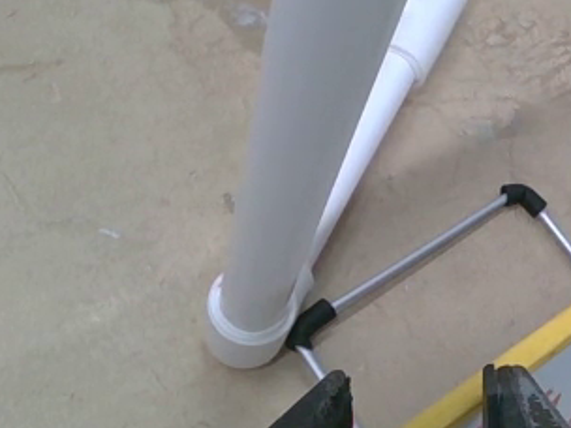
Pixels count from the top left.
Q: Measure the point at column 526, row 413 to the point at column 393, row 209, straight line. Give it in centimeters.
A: 29.1
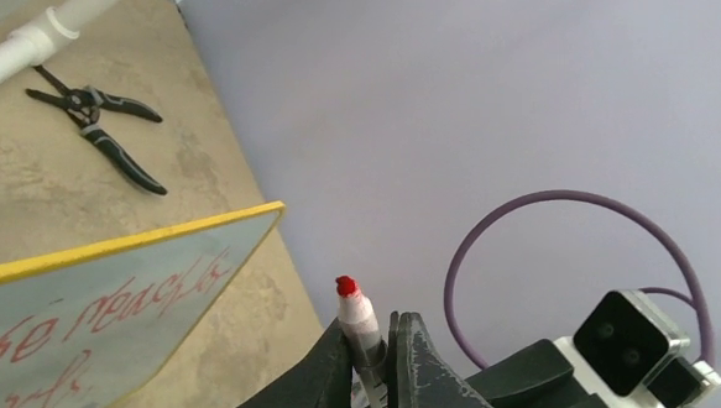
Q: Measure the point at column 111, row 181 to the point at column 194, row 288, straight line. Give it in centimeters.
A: 26.5
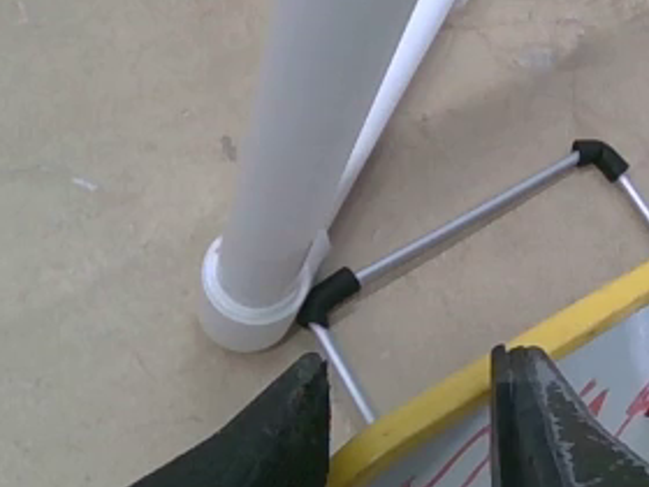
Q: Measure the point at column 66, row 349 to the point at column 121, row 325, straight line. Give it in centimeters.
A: 1.9
